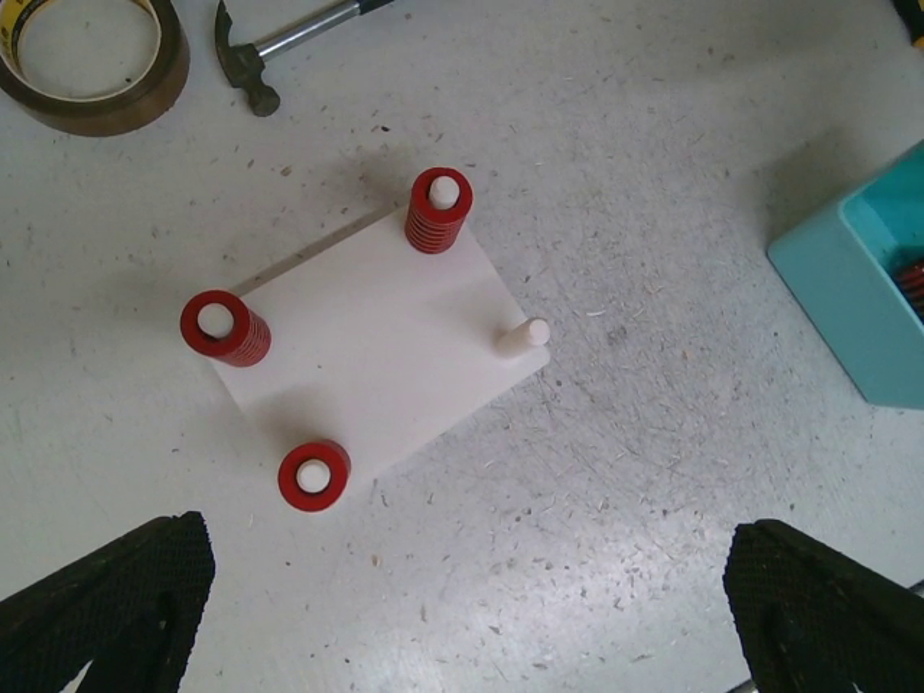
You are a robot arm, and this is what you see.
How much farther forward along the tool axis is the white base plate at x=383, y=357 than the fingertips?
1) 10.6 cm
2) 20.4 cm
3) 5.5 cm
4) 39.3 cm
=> 2) 20.4 cm
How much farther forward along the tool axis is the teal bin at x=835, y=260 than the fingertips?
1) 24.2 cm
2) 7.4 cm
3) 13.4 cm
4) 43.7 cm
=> 1) 24.2 cm
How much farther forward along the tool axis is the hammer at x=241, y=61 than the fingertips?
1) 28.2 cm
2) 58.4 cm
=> 1) 28.2 cm
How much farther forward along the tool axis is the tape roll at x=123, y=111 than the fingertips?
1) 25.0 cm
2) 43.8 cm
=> 1) 25.0 cm
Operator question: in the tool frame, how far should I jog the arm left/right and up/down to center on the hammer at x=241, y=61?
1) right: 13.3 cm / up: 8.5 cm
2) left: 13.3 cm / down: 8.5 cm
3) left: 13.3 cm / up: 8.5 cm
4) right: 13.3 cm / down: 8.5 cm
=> 3) left: 13.3 cm / up: 8.5 cm
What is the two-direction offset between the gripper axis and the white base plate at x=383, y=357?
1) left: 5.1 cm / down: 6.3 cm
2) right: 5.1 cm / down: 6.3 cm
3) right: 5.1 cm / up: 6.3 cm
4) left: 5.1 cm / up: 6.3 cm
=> 1) left: 5.1 cm / down: 6.3 cm
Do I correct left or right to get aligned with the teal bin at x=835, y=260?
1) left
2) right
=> 2) right
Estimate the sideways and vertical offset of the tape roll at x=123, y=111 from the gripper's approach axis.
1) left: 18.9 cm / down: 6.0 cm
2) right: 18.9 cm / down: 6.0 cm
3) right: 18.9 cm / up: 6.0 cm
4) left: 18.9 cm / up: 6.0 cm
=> 4) left: 18.9 cm / up: 6.0 cm
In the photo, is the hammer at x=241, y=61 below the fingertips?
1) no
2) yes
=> 1) no
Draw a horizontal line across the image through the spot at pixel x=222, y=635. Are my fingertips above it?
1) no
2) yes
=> 2) yes
